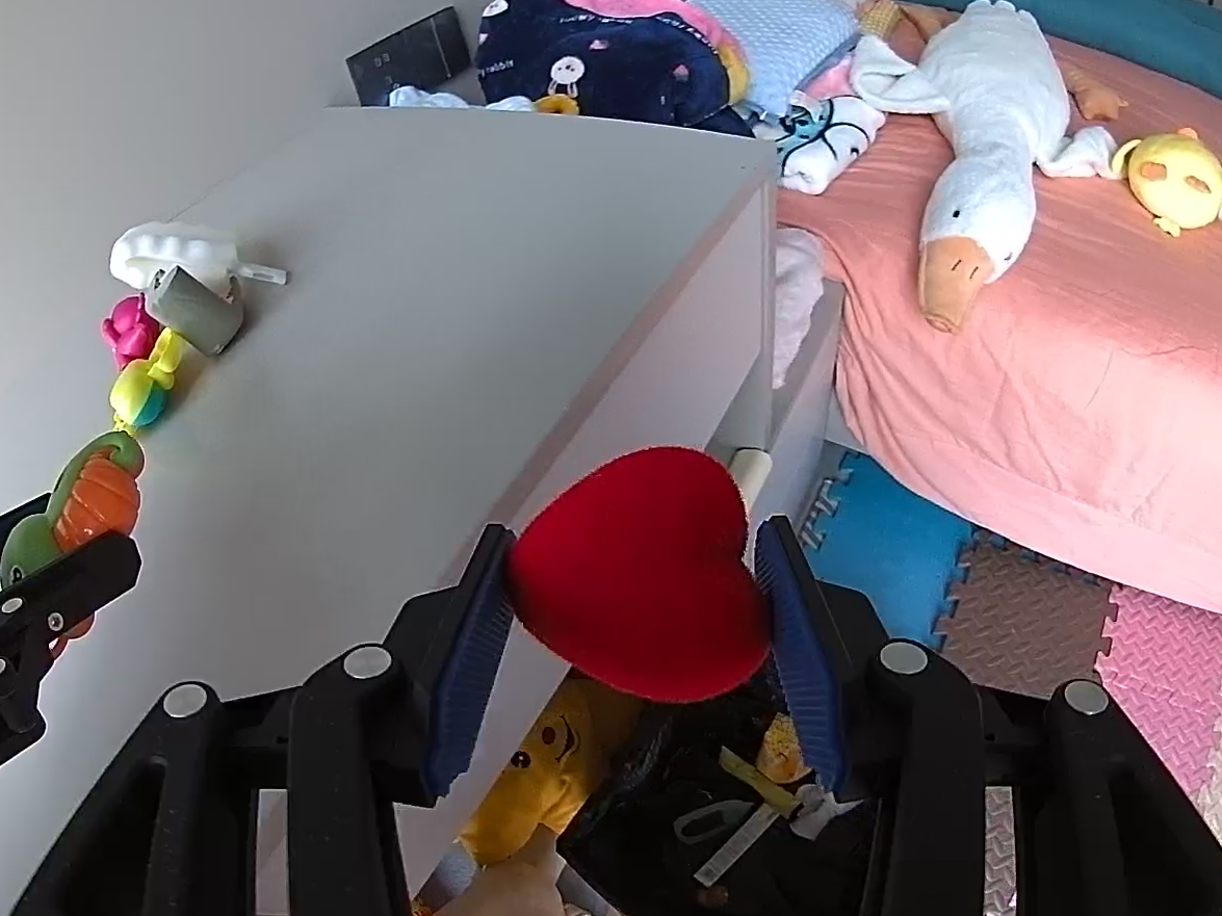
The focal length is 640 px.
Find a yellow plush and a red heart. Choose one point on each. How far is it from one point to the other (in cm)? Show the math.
Yellow plush: at (563, 755), depth ≈ 72.9 cm
Red heart: at (632, 581), depth ≈ 10.5 cm
Offset in the image plane ≈ 46.5 cm
Depth offset = 72.9 - 10.5 = 62.4 cm
Total distance = sqrt(offset in the image plane^2 + depth offset^2) = sqrt(46.5^2 + 62.4^2) = 77.8 cm
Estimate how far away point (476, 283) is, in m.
0.32
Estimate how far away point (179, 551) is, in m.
0.23
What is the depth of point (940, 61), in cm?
85.8
